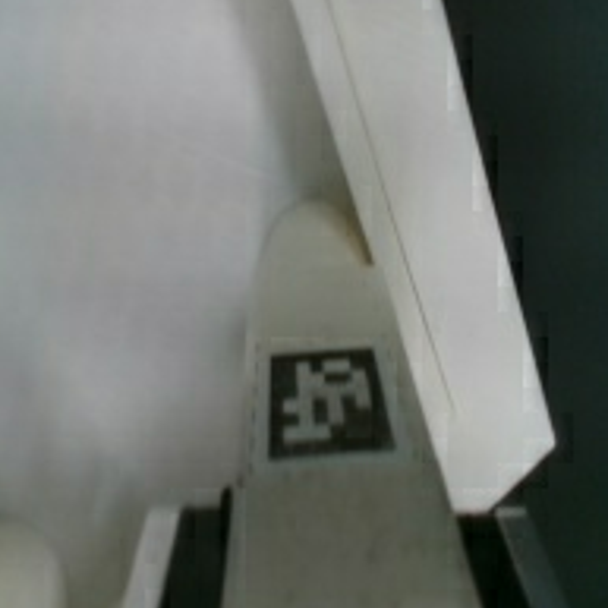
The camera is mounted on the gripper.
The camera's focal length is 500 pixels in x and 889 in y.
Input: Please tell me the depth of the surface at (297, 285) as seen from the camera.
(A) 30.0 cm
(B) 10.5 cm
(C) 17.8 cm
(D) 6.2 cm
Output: B
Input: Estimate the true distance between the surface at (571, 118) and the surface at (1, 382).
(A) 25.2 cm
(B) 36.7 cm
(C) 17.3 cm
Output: C
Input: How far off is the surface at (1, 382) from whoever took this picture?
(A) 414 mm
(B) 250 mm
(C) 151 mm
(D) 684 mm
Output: C
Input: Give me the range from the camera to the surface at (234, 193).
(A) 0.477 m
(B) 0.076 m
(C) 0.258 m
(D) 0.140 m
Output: D
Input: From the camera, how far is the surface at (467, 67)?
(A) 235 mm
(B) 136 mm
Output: B
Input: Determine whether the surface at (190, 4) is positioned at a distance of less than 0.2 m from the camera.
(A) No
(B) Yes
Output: B
